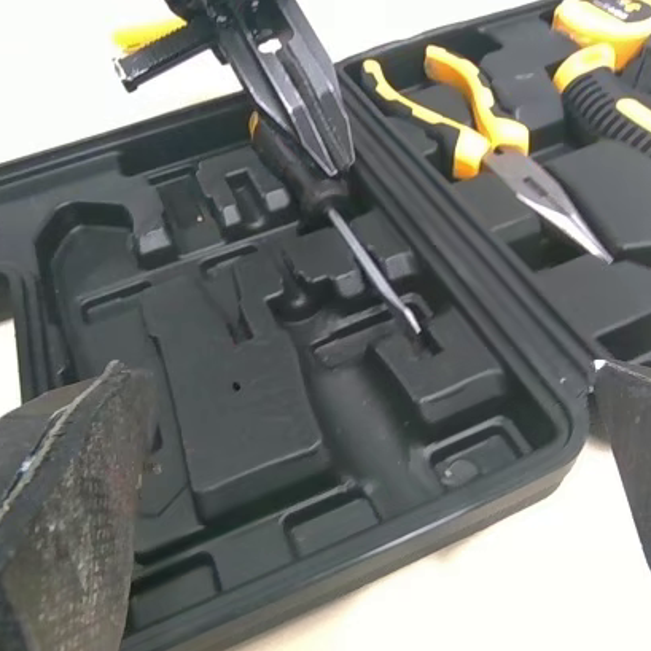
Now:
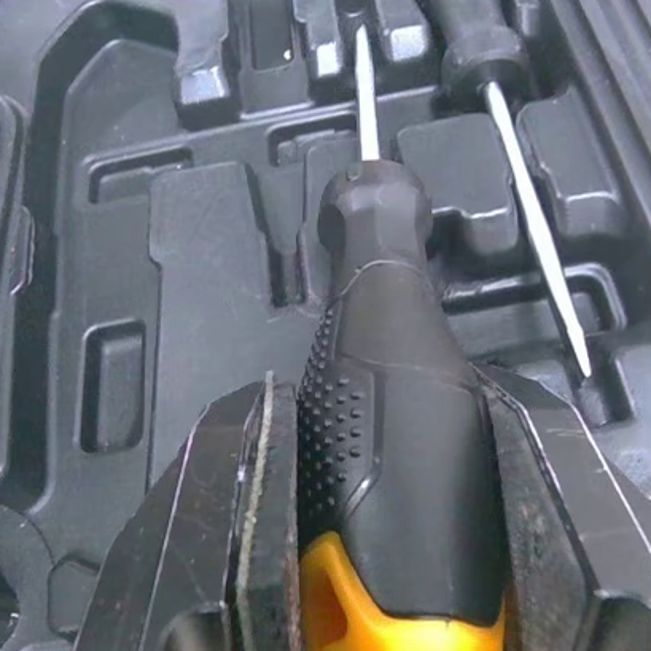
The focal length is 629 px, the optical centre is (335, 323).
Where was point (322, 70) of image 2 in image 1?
[228, 222]
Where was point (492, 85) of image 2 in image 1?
[331, 210]
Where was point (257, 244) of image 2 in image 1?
[216, 315]
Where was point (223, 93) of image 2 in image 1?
[168, 243]
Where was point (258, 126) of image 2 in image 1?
[192, 260]
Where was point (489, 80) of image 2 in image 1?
[328, 208]
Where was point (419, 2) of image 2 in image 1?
[278, 176]
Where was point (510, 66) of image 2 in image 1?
[338, 199]
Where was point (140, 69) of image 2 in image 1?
[102, 240]
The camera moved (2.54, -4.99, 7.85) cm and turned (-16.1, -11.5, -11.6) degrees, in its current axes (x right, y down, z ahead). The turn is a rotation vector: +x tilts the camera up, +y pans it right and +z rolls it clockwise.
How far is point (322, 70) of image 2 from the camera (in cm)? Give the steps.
Same point in image 1: (228, 222)
Lens distortion: small
With the camera's turn undone = (228, 222) rotated by (16.1, 11.5, 11.6) degrees = (395, 21)
Parallax in x = 395 - 322 = 73 px
Pixels from centre = 395 - 335 = 60 px
Depth = (focal length * move right - pixels from centre * move ahead) / parallax = (629 * 2.54 - 60 * 7.85) / 73 = (1597.66 - 471) / 73 = 1126.66 / 73 = 15.4 cm
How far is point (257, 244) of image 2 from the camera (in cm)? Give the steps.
Same point in image 1: (216, 315)
Lens distortion: small
With the camera's turn undone = (216, 315) rotated by (16.1, 11.5, 11.6) degrees = (364, 123)
Parallax in y = 123 - 244 = -121 px
Pixels from centre = 123 - 323 = -200 px
Depth = (focal length * move down - pixels from centre * move ahead) / parallax = (629 * (-4.99) - (-200) * 7.85) / (-121) = (-3138.71 - (-1570)) / (-121) = -1568.71 / (-121) = 13.0 cm
